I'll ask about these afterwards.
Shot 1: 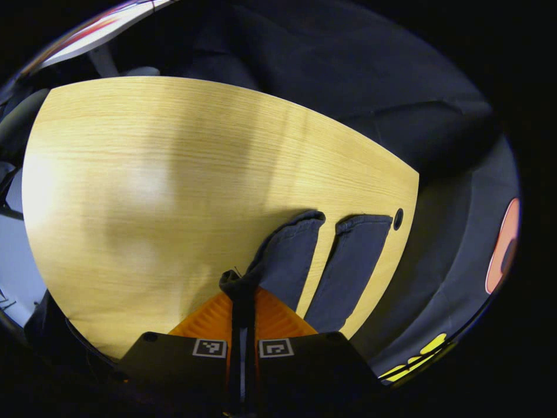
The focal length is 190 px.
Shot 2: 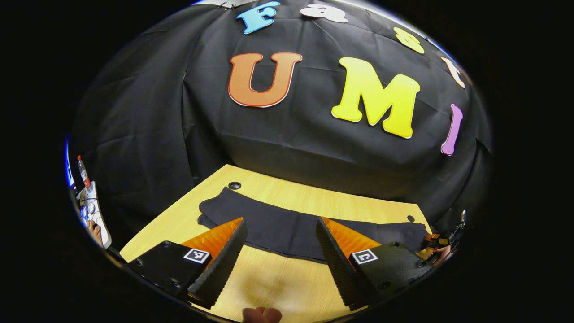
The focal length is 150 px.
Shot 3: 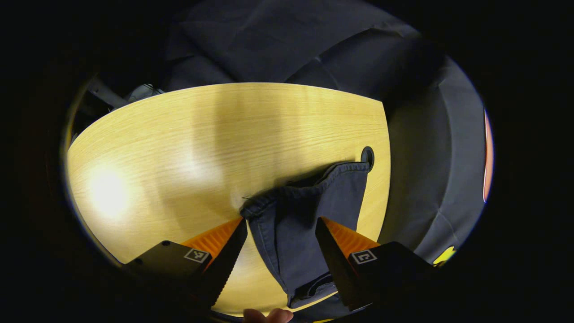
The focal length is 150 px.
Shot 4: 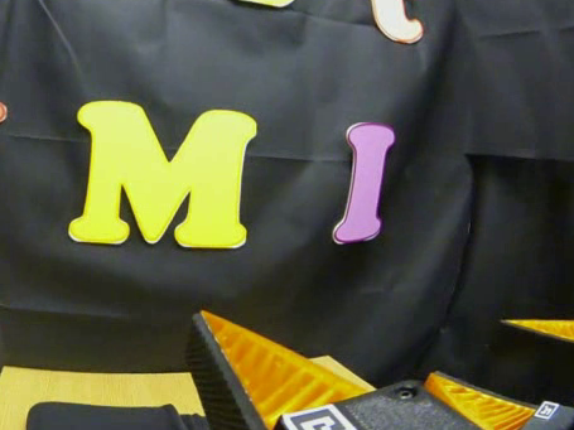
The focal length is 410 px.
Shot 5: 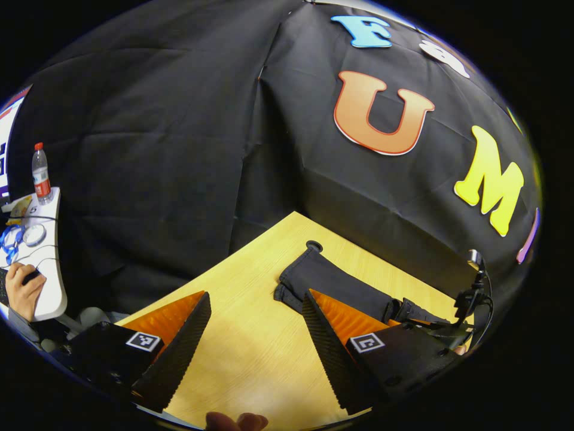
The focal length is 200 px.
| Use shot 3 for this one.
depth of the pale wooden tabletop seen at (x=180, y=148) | 12.2 centimetres |
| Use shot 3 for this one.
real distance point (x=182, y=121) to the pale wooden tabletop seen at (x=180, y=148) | 3.4 centimetres |
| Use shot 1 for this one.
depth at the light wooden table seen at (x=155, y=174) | 10.5 centimetres |
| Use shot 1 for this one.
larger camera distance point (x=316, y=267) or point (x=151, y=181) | Point (x=316, y=267) |
